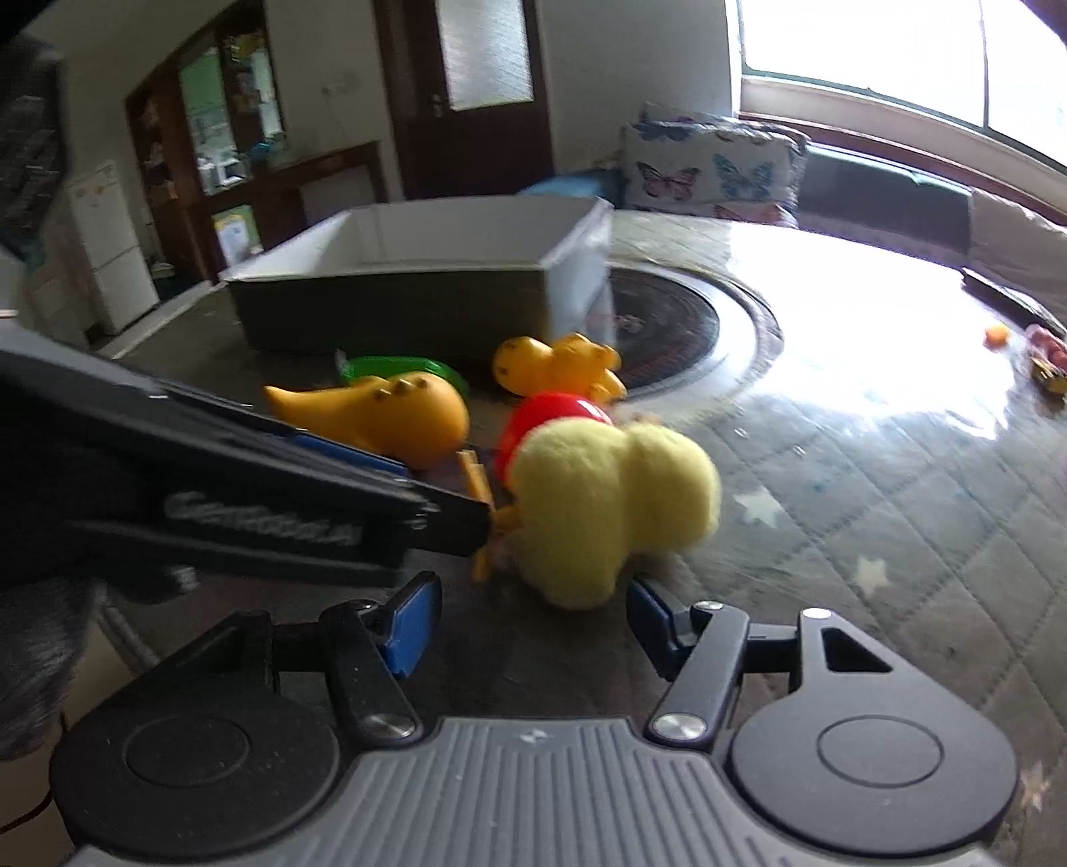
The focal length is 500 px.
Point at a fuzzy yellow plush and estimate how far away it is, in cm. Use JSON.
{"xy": [598, 492], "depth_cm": 16.0}
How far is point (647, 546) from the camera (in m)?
0.177
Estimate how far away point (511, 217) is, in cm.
40.9
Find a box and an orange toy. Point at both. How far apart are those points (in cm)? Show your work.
Box: at (435, 278), depth ≈ 27.0 cm
Orange toy: at (575, 365), depth ≈ 26.3 cm
Gap across the image ≈ 9.7 cm
Depth gap = 27.0 − 26.3 = 0.7 cm
Total distance = √(gap across the image² + depth gap²) = √(9.7² + 0.7²) = 9.7 cm
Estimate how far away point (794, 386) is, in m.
0.285
